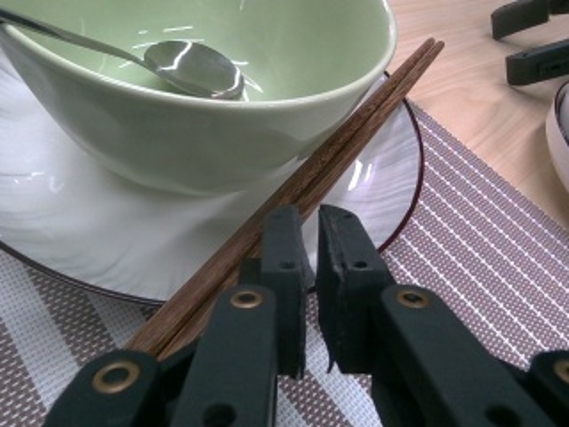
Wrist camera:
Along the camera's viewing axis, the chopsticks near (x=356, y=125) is 15.2 cm out.
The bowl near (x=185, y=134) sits 9.0 cm from the camera.
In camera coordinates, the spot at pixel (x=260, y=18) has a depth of 17.2 cm.
